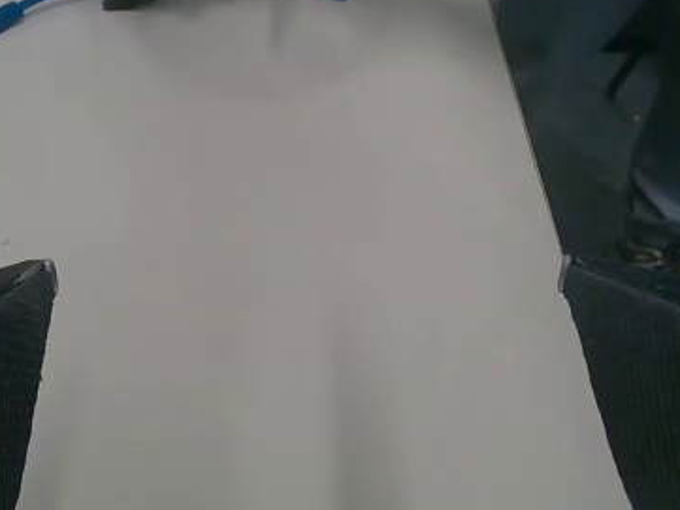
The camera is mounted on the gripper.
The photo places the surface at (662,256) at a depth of 108.3 centimeters.
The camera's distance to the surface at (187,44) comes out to 37.0 centimeters.
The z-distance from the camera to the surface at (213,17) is 39.2 centimeters.
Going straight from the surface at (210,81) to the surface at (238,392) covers 18.0 centimeters.
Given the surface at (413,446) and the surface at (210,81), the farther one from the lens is the surface at (210,81).
